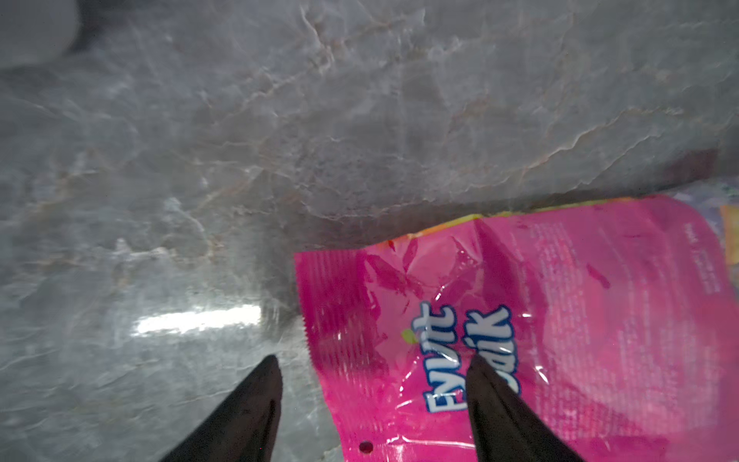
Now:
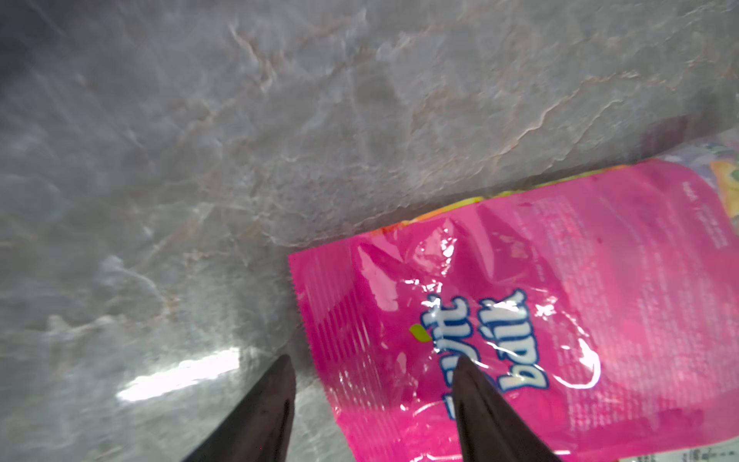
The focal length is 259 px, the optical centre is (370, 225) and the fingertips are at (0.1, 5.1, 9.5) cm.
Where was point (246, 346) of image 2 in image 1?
[271, 298]
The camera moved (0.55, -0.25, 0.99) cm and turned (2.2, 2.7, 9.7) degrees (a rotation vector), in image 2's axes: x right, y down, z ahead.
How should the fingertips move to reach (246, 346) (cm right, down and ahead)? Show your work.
Match in image 1: (271, 298)
Lens distortion: small
With the camera's turn undone = (271, 298) rotated by (-2.2, -2.7, -9.7) degrees = (271, 328)
Disparity in x = 271 − 246 = 25 px
Pixels from centre = 271 − 370 = -99 px
Depth = (focal length × move right − pixels from centre × move ahead) ÷ disparity = (259 × 0.55 − (-99) × 0.99) ÷ 25 = (142.45 − (-98.01)) ÷ 25 = 240.46 ÷ 25 = 9.6 cm
Right of the camera ≈ -4.6 cm
Down from the camera ≈ 4.2 cm
Offset = (right, down, depth) − fingertips = (-4.6, 4.2, 9.6) − (0.1, 5.1, 9.5) = (-4.7, -0.9, 0.1) cm
Between the fingers? maybe
